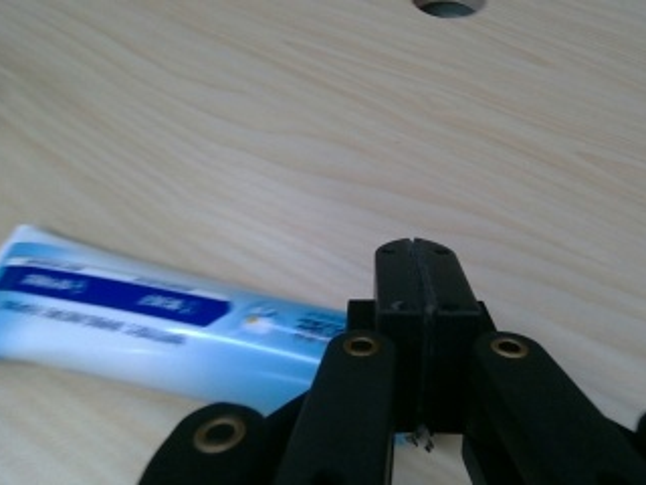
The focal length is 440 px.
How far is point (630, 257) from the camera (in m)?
0.18
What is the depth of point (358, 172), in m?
0.21
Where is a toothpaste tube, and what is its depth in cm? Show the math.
Position in the image: (71, 308)
Opposite edges: (133, 380), (153, 266)
Span in pixels = √((153 - 133)² + (380 - 266)²) = 116 px
True span ≈ 4.2 cm
Distance = focal length · true span / span in pixels = 440 · 4.2 / 116 = 15.9 cm
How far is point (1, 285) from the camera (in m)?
0.16
